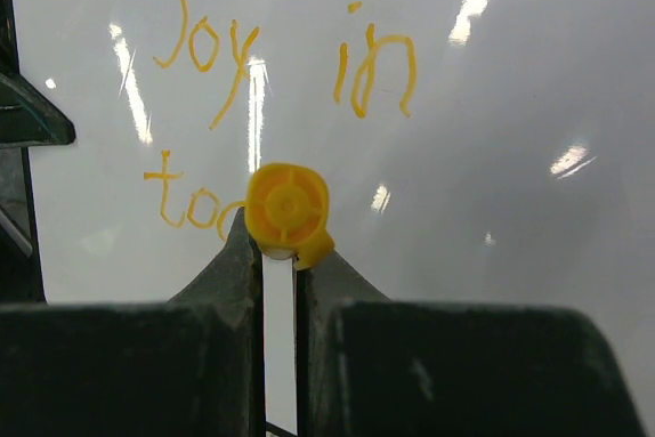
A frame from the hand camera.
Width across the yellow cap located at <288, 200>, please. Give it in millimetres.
Best guess: 14 millimetres.
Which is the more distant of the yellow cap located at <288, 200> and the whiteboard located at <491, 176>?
The whiteboard is further away.
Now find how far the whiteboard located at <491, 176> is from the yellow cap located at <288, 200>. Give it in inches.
About 4.9 inches apart.
